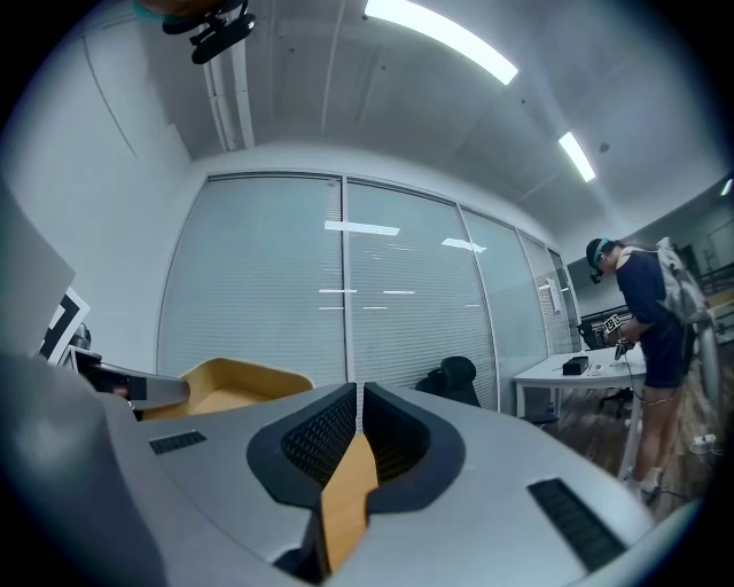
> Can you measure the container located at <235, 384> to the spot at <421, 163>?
approx. 2.15 meters
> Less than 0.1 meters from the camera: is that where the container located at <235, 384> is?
no
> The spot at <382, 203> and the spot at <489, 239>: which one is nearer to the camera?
the spot at <382, 203>
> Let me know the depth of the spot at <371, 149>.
approx. 1.35 meters
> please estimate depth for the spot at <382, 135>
approx. 1.47 meters
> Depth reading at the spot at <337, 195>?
approx. 1.11 meters
